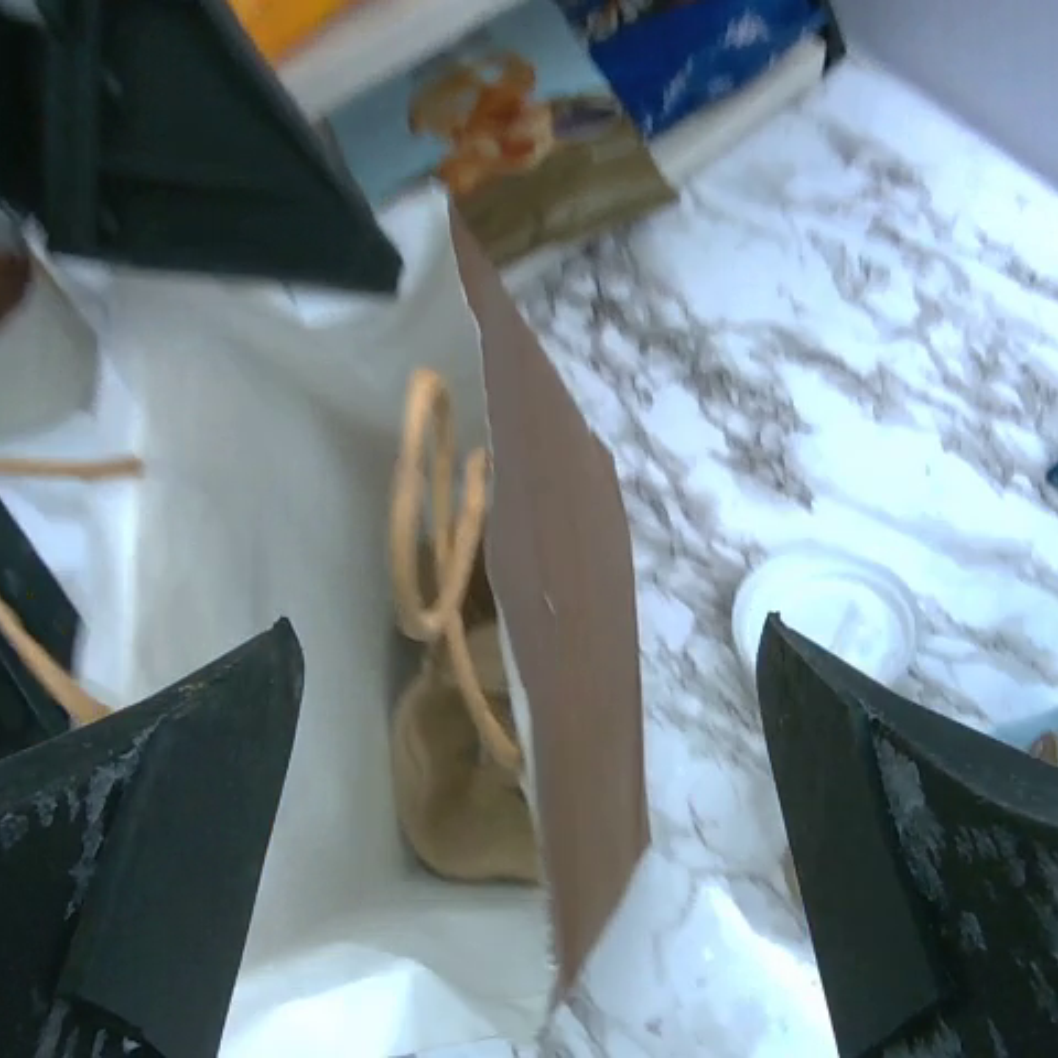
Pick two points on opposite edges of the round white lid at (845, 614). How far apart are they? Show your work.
Real span ≈ 9.4 cm
Endpoints: (735, 607), (916, 619)
Span in pixels = √((916 - 735)² + (619 - 607)²) = 181 px
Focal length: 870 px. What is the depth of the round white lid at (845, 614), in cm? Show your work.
Depth = focal length × real span / span in pixels = 870 × 9.4 / 181 = 45.2 cm
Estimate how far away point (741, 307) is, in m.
0.596
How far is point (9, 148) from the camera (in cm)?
18.3
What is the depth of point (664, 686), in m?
0.494
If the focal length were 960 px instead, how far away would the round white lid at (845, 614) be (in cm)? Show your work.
Depth = focal length × real span / span in pixels = 960 × 9.4 / 181 = 49.9 cm
